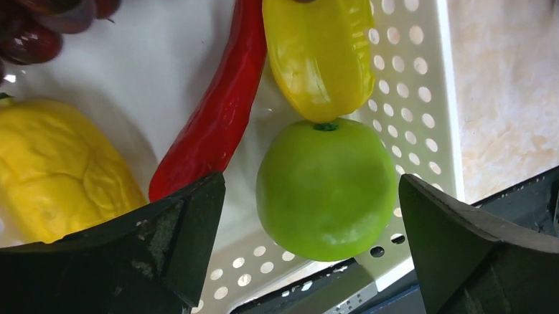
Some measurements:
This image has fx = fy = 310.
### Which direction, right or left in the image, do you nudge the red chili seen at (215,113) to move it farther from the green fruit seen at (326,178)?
left

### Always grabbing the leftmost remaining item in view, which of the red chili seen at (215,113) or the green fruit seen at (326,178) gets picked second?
the green fruit

